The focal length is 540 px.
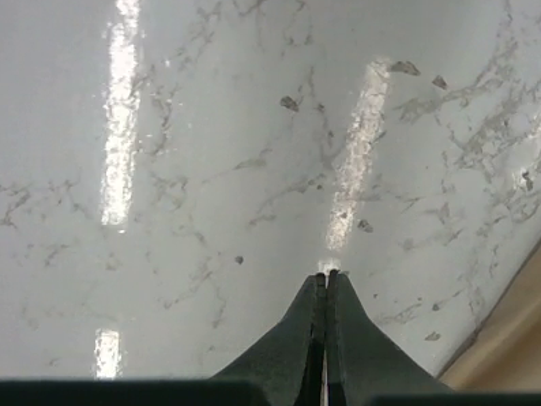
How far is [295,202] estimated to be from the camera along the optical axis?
0.971 ft

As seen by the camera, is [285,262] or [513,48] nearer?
[513,48]

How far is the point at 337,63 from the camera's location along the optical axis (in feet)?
0.868

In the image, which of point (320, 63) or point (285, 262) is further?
point (285, 262)

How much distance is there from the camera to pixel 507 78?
27.5cm

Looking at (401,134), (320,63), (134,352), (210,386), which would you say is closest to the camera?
(210,386)

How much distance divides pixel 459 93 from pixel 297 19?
9.5 cm

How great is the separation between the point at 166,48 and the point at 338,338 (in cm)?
19.6

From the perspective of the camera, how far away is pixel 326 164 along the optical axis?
28.8 centimetres

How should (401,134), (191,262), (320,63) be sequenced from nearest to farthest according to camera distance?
(320,63) < (401,134) < (191,262)

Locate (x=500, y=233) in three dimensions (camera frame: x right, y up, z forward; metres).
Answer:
(0.144, -0.019, 0.320)

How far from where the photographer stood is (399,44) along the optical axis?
0.862 feet

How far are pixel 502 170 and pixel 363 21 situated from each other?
0.122m

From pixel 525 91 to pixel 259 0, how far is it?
15.1 centimetres

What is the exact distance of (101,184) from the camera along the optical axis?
281 mm

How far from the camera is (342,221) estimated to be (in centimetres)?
30.4

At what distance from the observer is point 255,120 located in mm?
274

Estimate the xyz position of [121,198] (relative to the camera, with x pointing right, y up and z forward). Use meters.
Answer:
(-0.076, 0.002, 0.285)

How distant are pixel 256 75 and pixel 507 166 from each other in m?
0.154

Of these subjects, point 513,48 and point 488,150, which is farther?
point 488,150

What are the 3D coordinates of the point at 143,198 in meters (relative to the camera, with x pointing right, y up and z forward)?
(-0.065, 0.002, 0.286)

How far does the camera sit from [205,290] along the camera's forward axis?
31.5cm

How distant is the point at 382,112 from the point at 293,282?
4.46 inches
